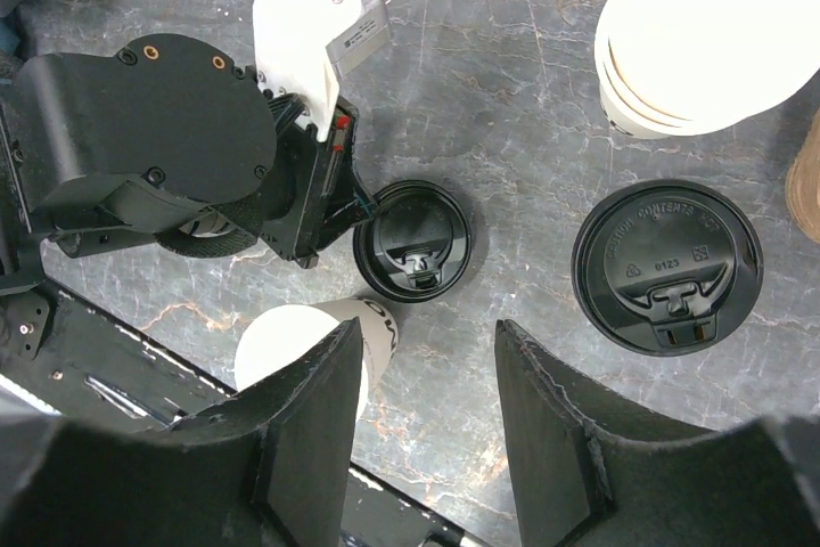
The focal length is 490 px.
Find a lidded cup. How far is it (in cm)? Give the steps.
Pixel: (667, 267)
Endpoints: (667, 180), (667, 356)
Span in the image = 356 − 180 = 176 px
Real span ≈ 8.6 cm
Depth = focal length × real span / span in the image = 490 × 8.6 / 176 = 23.9 cm
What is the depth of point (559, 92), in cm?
34.9
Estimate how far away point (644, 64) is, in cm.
20.8
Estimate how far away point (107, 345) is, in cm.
46.3
